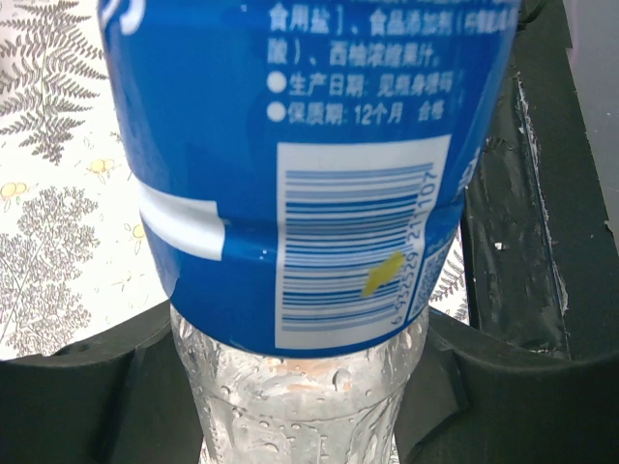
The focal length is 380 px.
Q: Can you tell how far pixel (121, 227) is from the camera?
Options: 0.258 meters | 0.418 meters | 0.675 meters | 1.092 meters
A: 0.258 meters
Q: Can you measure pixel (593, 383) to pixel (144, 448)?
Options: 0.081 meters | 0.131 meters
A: 0.081 meters
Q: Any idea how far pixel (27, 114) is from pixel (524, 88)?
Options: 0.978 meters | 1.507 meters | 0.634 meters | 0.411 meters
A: 0.411 meters
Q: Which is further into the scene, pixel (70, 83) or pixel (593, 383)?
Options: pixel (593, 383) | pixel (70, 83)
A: pixel (70, 83)
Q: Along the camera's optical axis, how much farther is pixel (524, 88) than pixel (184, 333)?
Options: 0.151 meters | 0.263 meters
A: 0.263 meters
